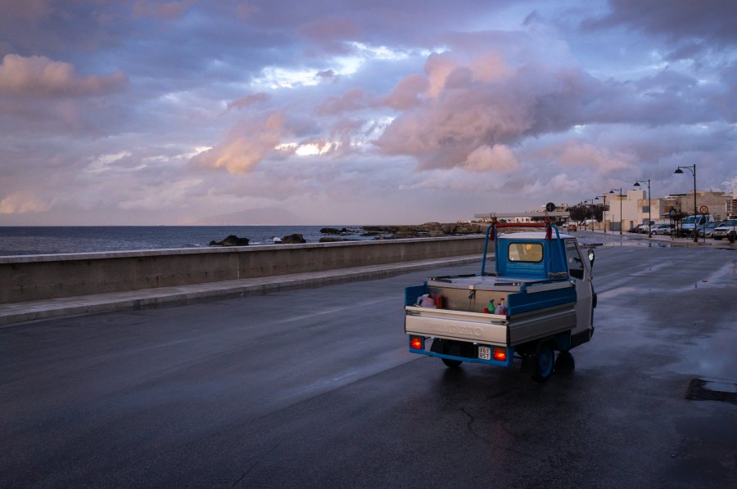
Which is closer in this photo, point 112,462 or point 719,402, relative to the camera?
point 112,462

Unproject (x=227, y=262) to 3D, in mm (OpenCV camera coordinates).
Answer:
(-4658, 608, 20906)

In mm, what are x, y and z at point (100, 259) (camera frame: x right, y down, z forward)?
(-7211, 407, 17047)

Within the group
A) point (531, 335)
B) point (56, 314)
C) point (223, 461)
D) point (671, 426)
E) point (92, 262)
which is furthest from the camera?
point (92, 262)

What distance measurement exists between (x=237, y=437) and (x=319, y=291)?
43.2 ft

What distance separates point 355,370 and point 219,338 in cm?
349

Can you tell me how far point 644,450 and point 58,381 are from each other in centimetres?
705

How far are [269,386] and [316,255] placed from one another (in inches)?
672

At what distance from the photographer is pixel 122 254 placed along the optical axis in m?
17.6

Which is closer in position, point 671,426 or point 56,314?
point 671,426

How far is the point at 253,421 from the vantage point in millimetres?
6570

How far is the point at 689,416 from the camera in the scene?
6859mm

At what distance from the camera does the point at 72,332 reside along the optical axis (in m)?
12.0

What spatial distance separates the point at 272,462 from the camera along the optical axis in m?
5.45

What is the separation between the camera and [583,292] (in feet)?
30.5

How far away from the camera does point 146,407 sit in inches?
281

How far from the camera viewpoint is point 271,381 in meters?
8.22

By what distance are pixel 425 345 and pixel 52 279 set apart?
11381 mm

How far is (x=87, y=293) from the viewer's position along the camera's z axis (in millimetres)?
16594

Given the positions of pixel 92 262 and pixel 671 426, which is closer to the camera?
pixel 671 426

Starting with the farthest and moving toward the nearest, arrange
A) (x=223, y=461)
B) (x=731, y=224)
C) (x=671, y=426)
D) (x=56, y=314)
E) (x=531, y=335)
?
(x=731, y=224)
(x=56, y=314)
(x=531, y=335)
(x=671, y=426)
(x=223, y=461)

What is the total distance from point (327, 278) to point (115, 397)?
14690 millimetres

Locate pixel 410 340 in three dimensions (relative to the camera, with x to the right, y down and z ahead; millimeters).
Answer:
(568, 1296, 8539)
